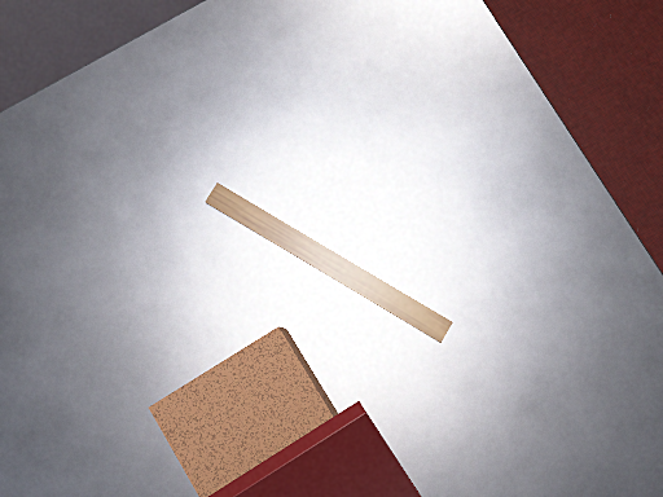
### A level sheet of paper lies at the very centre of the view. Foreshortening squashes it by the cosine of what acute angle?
Around 8 deg

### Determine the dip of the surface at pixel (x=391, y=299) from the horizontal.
Around 0 deg

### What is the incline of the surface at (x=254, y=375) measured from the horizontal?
Around 0 deg

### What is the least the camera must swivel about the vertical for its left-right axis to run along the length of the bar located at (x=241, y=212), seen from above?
Around 31 deg

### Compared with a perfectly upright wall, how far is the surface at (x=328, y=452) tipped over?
Around 44 deg

